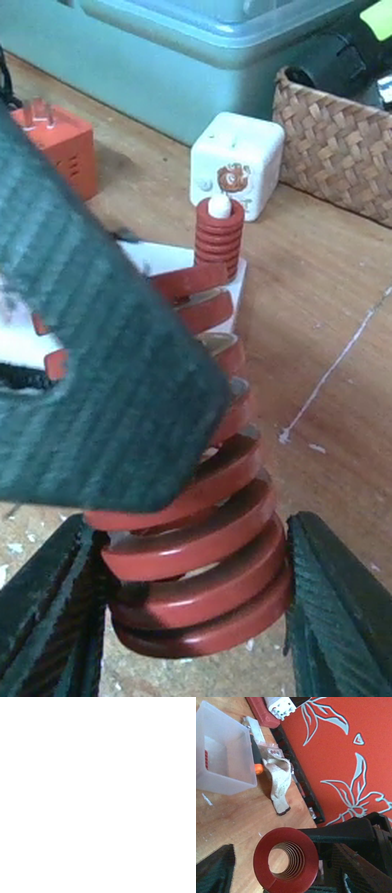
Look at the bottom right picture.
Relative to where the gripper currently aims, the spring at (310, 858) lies 1.6 centimetres right and 0.3 centimetres down.
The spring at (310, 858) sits 9.5 centimetres from the camera.
